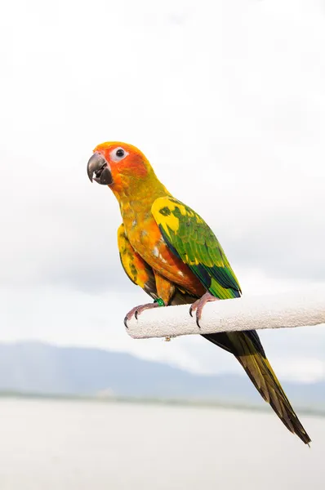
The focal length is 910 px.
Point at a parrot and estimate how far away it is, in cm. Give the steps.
Pixel: (180, 261)
Edges: (100, 144), (308, 443)
Apparent span = √((308 − 100)² + (443 − 144)²) = 364 px
Real span ≈ 29.0 cm
Distance from the camera = focal length × real span ÷ apparent span = 910 × 29.0 ÷ 364 = 72.5 cm
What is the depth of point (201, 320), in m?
0.668
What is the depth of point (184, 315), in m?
0.682
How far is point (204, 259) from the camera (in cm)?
71.0
